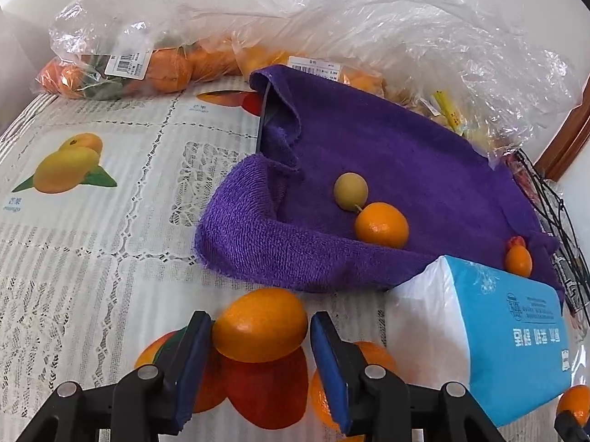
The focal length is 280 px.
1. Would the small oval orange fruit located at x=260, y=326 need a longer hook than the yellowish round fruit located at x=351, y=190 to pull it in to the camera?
No
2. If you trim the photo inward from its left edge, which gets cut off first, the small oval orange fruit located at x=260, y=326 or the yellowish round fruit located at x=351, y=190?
The small oval orange fruit
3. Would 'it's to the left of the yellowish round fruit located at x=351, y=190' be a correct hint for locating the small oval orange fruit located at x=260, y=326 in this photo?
Yes
